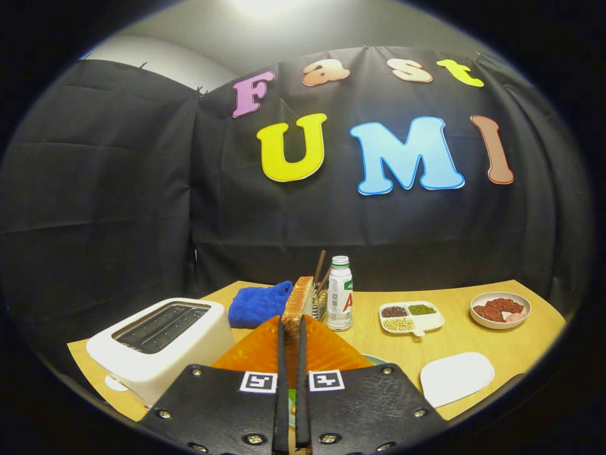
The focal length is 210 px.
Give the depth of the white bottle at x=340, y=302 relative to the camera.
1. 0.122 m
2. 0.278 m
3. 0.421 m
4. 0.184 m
3.
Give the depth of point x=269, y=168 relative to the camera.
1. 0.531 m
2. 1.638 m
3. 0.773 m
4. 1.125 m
3.
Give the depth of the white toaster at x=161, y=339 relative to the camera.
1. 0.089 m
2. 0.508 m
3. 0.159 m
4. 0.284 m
3.
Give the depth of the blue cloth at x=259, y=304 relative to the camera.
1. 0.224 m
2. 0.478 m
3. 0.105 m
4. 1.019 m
2.
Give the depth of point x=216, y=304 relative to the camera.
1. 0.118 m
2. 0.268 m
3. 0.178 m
2.
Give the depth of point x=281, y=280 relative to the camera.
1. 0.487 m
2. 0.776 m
2.
